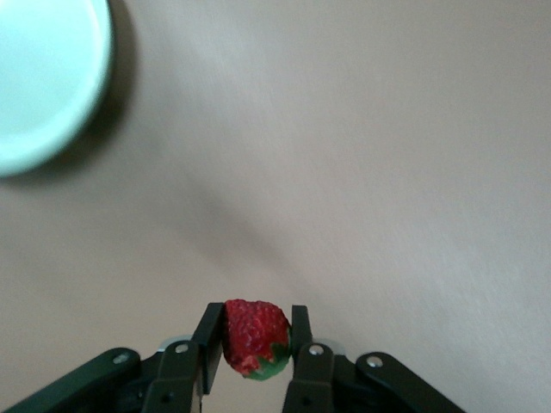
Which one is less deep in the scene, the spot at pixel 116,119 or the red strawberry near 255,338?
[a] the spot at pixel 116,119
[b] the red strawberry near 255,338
b

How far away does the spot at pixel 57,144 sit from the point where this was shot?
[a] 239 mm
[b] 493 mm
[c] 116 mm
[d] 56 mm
a

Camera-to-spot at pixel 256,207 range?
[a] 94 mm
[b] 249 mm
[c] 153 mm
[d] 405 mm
b

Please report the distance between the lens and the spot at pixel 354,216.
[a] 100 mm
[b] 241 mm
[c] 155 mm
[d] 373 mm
b

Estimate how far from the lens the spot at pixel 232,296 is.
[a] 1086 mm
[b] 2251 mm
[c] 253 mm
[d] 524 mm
c

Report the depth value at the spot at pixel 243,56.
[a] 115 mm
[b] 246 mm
b

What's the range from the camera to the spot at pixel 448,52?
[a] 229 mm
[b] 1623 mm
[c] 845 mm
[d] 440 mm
a

